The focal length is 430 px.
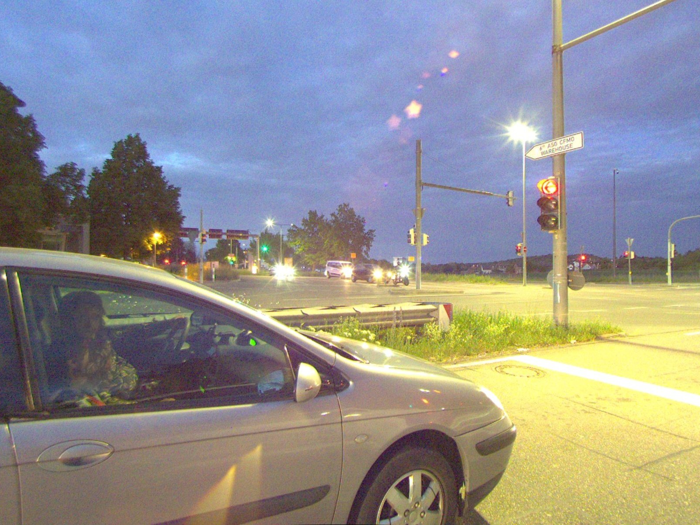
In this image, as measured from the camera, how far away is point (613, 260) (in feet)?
164

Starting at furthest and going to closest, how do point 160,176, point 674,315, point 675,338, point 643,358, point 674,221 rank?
1. point 160,176
2. point 674,221
3. point 674,315
4. point 675,338
5. point 643,358

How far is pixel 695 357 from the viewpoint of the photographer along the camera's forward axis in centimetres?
735

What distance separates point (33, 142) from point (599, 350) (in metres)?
33.2

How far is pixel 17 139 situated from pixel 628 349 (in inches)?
1252

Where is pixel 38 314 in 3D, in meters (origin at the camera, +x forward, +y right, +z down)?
(2.09, -1.53, 0.25)

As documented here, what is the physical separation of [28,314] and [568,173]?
10.2 metres

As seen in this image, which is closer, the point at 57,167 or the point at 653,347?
the point at 653,347

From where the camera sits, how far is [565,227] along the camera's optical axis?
978 cm

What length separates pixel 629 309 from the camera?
1577 centimetres

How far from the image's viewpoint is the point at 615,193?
1972 inches

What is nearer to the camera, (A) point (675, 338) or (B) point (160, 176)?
(A) point (675, 338)

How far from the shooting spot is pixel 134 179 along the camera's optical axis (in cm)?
3907

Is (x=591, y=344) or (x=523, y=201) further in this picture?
(x=523, y=201)

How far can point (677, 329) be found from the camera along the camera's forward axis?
10.5 metres

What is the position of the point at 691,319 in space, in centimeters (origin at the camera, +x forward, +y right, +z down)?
(1266, 994, 160)

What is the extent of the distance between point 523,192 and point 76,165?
3272 cm

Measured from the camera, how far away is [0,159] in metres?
25.0

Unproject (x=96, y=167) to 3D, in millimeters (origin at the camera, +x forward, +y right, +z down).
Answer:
(39540, -23397, -8449)

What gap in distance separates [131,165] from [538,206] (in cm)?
3922

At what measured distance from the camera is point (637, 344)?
8496 millimetres

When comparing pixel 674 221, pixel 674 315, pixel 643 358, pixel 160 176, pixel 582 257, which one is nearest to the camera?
pixel 643 358

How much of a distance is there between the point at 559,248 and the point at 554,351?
300 cm
